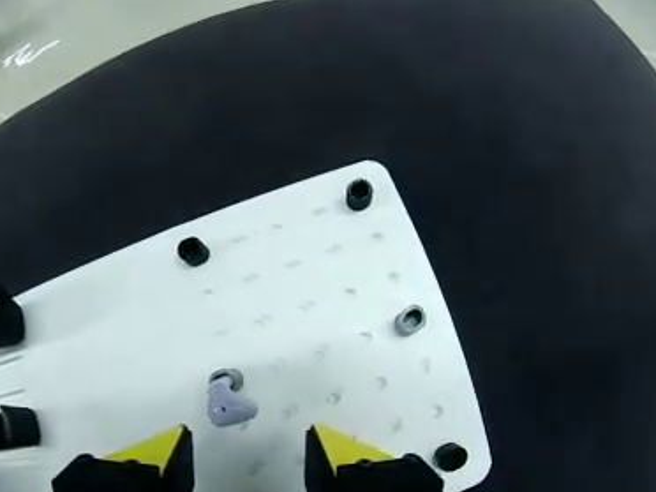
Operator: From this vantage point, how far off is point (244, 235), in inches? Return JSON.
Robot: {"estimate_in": 6.8}
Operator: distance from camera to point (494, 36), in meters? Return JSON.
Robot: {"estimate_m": 0.239}
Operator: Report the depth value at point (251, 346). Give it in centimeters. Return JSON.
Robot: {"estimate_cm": 15.3}
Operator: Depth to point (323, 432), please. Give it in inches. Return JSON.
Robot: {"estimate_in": 4.4}
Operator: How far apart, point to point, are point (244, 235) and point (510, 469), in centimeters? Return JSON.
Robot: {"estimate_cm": 17.0}
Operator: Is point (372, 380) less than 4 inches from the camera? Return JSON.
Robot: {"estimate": false}
